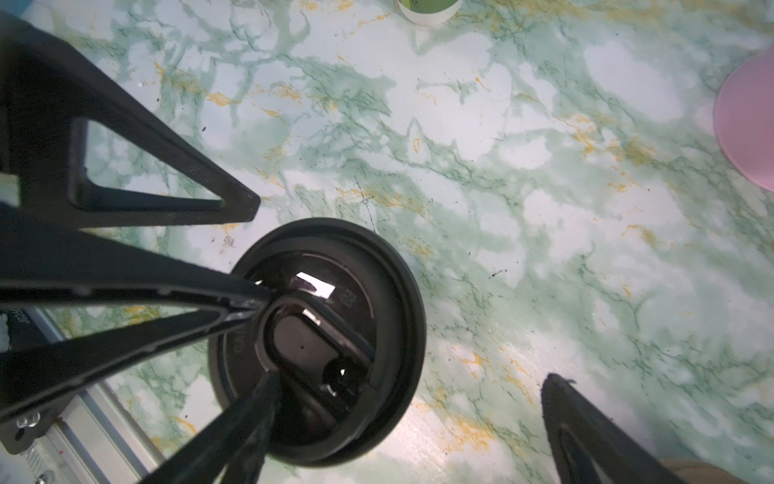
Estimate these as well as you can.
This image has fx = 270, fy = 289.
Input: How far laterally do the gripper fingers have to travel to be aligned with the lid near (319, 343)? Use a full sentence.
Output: Relative to the jaws, the side-to-side position of the lid near (319, 343) is 30 mm to the left.
